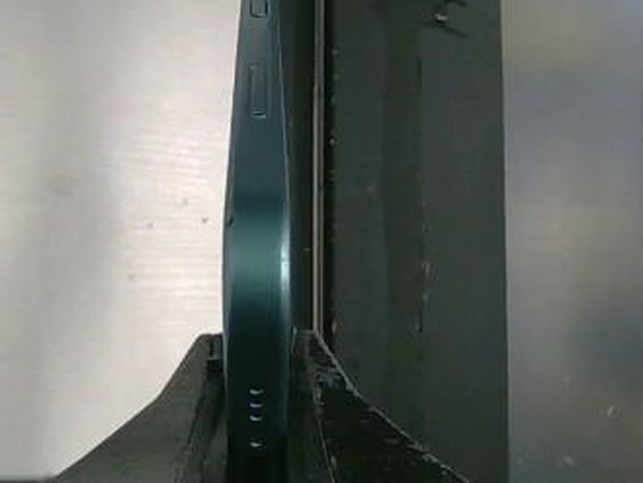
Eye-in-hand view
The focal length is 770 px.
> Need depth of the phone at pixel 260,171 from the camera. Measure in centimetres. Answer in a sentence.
The phone at pixel 260,171 lies at roughly 10.4 centimetres from the camera.
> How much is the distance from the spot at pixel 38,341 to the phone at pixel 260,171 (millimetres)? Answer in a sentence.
In the real scene, the spot at pixel 38,341 and the phone at pixel 260,171 are separated by 282 millimetres, point to point.
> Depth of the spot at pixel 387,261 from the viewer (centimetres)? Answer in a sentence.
Looking through the camera, the spot at pixel 387,261 is about 46.1 centimetres away.
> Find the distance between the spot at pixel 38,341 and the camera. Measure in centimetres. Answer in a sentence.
From the viewpoint of this photo, the spot at pixel 38,341 is 35.1 centimetres away.
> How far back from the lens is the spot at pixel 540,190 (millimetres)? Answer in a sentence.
The z-distance from the camera to the spot at pixel 540,190 is 530 millimetres.
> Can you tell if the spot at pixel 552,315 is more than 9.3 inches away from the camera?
Yes.
